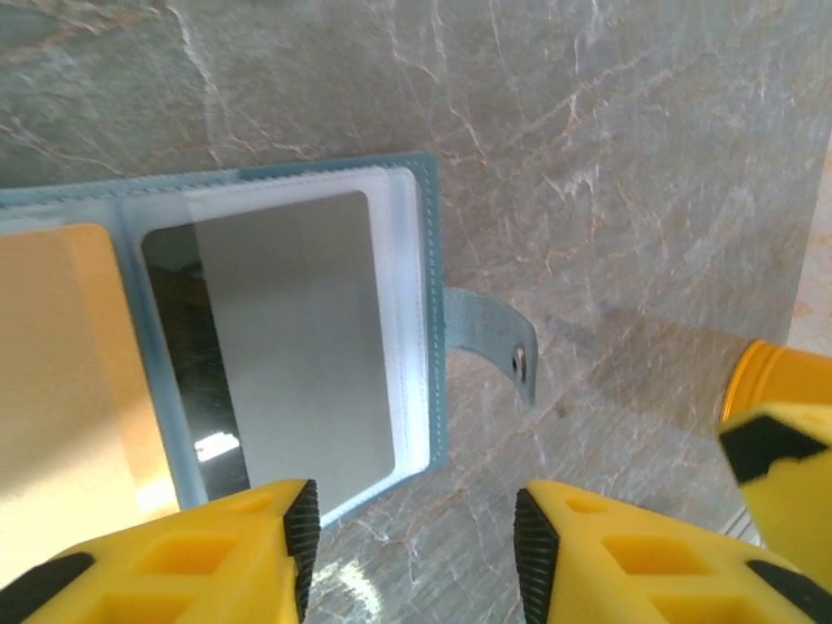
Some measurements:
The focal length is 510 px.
**Is the orange card at (59, 377) positioned less than 9 cm from the arm's fingertips? Reply YES or NO.**
YES

**need to line the fingers up with the grey credit card at (293, 351), which way, left or right?**
Left, no doubt.

**In the gripper's own coordinates, how far up or down is the grey credit card at (293, 351) from its approach axis?**
0.9 cm up.

**Along the approach direction, how far is the grey credit card at (293, 351) past the fingertips?**
Looks like 3.9 cm.

